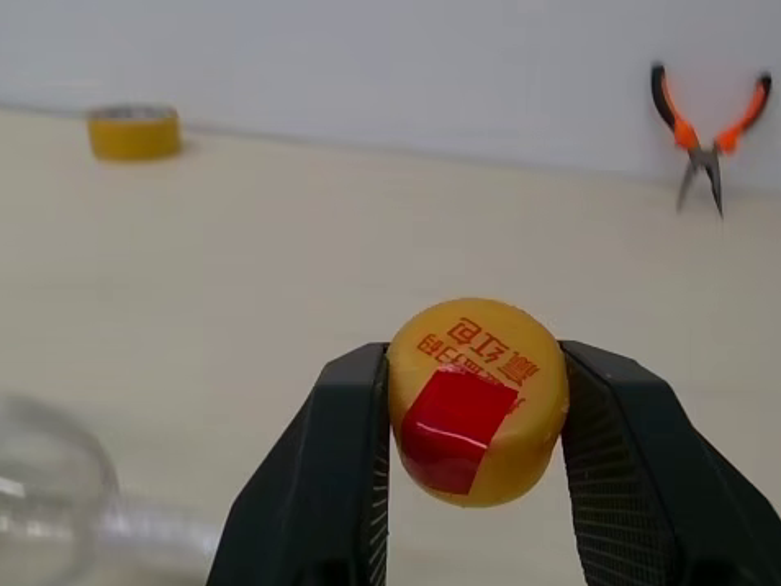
(1) What is the depth value of the red label?
Solution: 3 inches
